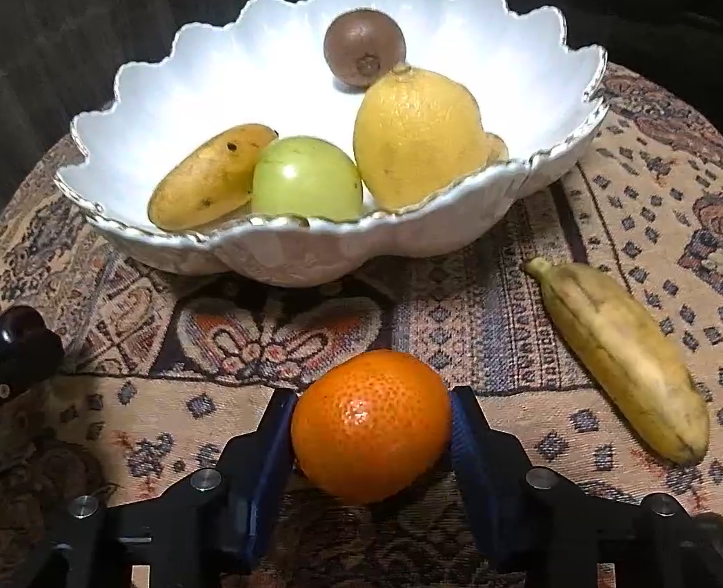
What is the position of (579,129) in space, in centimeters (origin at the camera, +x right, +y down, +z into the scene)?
(7.5, -5.7, 12.5)

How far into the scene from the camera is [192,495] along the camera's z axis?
0.232 ft

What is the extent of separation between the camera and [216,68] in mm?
265

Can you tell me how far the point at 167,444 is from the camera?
0.144m

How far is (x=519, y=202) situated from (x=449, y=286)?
0.064 m

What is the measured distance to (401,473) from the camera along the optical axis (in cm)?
9.9

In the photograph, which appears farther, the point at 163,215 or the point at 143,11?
the point at 143,11

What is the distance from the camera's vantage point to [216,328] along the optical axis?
176 mm

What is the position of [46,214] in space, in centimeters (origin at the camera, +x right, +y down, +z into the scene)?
(-23.3, -5.7, 24.7)

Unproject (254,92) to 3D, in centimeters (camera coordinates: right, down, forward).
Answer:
(-7.7, -14.4, 27.4)

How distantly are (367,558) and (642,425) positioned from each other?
0.099m

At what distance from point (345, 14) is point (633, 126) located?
0.692ft

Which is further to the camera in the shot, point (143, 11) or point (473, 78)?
point (143, 11)

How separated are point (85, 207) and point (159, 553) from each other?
147mm

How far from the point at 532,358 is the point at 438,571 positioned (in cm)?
8.3

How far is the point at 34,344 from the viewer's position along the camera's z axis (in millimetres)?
129

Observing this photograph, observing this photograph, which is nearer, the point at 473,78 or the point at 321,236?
the point at 321,236

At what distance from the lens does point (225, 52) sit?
0.878 feet

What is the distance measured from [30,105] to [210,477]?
1.659 ft

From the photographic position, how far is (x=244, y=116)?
26.5 cm

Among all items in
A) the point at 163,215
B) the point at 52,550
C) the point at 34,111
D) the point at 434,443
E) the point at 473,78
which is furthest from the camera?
the point at 34,111

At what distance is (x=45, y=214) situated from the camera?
24.8 centimetres

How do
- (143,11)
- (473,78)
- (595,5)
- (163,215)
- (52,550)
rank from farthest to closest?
(143,11), (595,5), (473,78), (163,215), (52,550)
